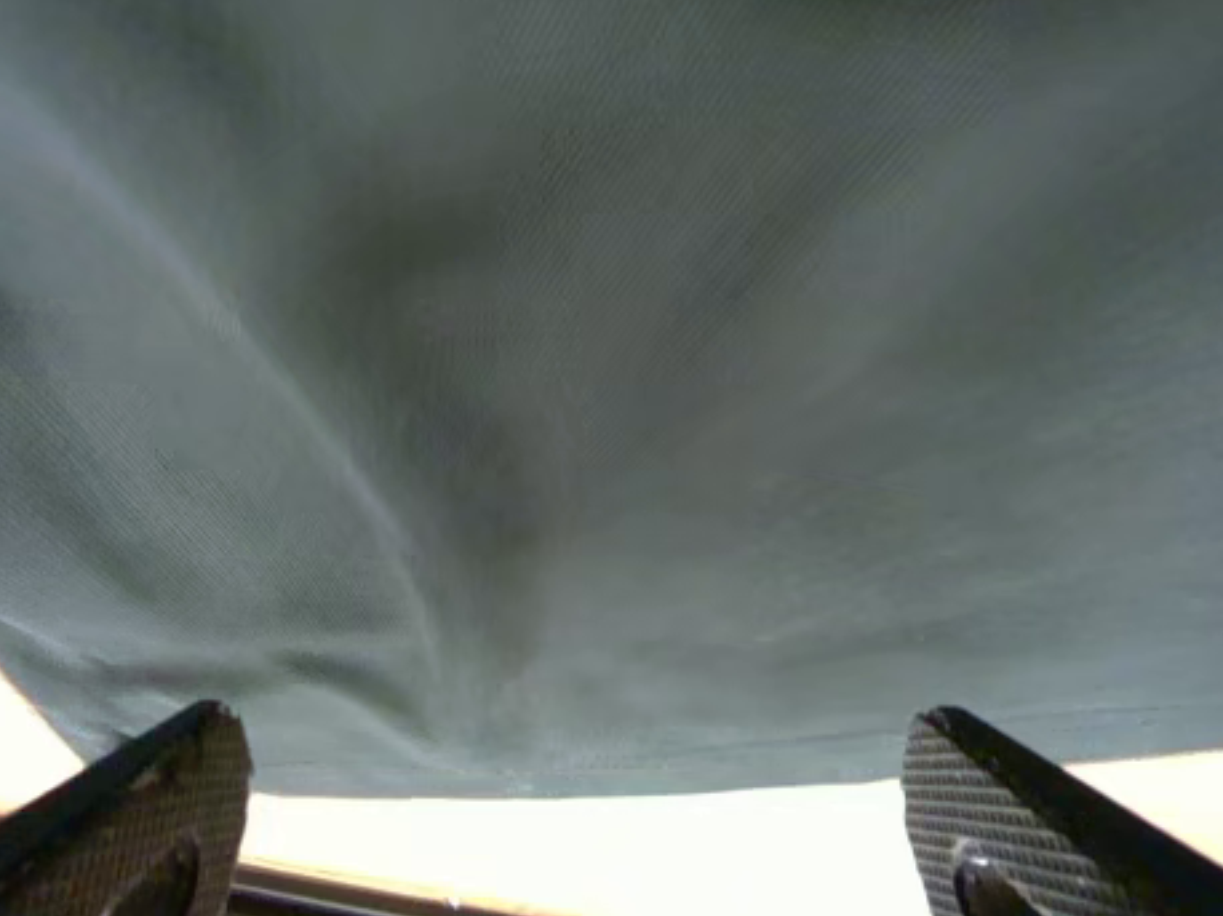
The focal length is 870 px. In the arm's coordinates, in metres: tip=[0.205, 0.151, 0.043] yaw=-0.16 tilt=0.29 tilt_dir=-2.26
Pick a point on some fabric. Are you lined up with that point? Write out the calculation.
Fabric: pixel (586, 372)
Spot straight below the gripper: (624, 459)
Gap right in the picture ≈ -0.006 m
Gap up in the picture ≈ 0.015 m
Picture right, in the arm's axes = (cos(yaw), sin(yaw)) = (cos(-0.16), sin(-0.16)) = (0.987, -0.159)
Picture up, in the arm's axes = (-sin(yaw), cos(yaw)) = (0.159, 0.987)
Move = gap right · picture right + gap up · picture up = -0.006 · (0.987, -0.159) + 0.015 · (0.159, 0.987) = (-0.004, 0.016) m
New position = tip + move = (0.205, 0.151) + (-0.004, 0.016) = (0.201, 0.167) m
Distance to move = √((-0.004)² + 0.016²) = 0.016 m
Lined up (within 0.02 m)? 0.016 < 0.02, so yes
